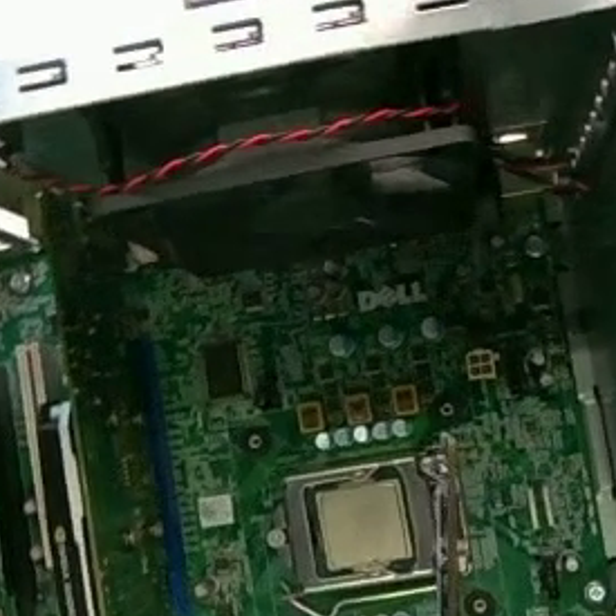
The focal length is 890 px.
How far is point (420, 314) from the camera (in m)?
0.342
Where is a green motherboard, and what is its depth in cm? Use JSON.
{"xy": [200, 455], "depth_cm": 34.6}
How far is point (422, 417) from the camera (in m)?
0.339
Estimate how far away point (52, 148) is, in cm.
21.7
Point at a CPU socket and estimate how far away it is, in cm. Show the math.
Location: (359, 520)
Endpoints: (353, 466), (368, 584)
Span in pixels = sqrt((368 - 353)**2 + (584 - 466)**2) = 119 px
Real span ~ 4.4 cm
Depth = focal length * real span / span in pixels = 890 * 4.4 / 119 = 32.9 cm
